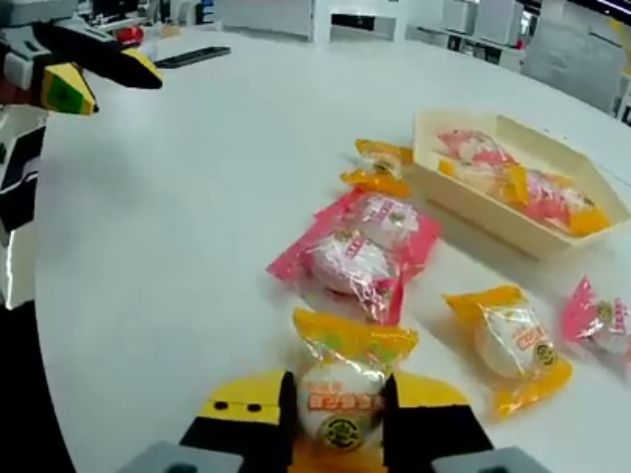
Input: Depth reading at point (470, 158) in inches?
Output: Approximately 9.5 inches.
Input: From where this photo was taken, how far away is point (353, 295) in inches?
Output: That's 5.8 inches.
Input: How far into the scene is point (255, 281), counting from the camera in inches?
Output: Looks like 6.6 inches.
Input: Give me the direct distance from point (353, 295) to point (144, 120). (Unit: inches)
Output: ~12.8 inches
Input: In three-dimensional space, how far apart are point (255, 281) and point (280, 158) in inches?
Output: Just about 5.2 inches.
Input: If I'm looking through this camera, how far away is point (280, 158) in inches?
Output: 10.4 inches, roughly.
